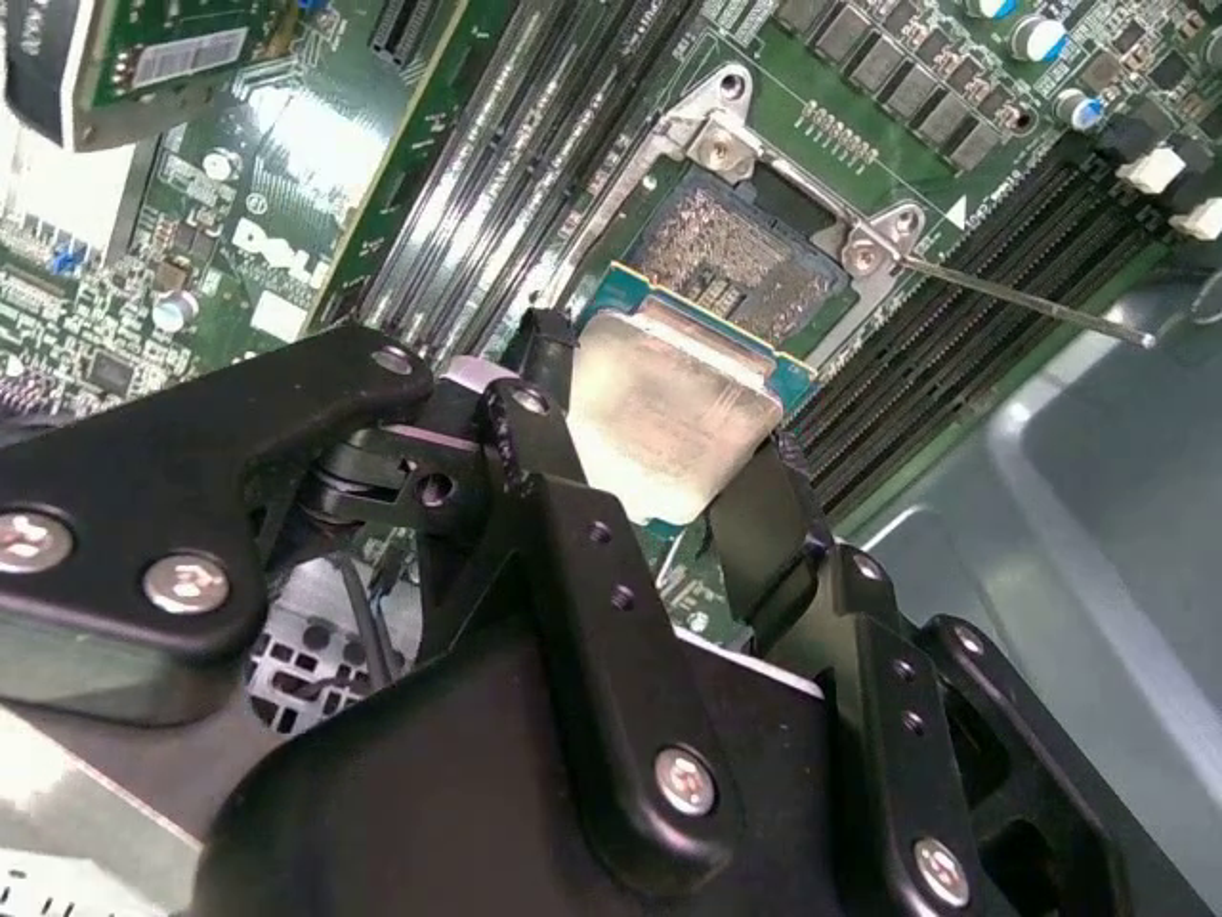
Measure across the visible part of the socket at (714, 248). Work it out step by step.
True size ~ 5.1 cm
Edge pixels: (655, 210), (815, 314)
Size in pixels = sqrt((815 - 655)**2 + (314 - 210)**2) = 191 px
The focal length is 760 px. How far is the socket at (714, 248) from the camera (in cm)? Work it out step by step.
Depth = focal length * true size / size in pixels = 760 * 5.1 / 191 = 20.3 cm
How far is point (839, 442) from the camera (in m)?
0.226
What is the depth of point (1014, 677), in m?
0.108
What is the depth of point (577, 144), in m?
0.179
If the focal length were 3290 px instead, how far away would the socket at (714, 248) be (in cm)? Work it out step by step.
Depth = focal length * true size / size in pixels = 3290 * 5.1 / 191 = 87.8 cm
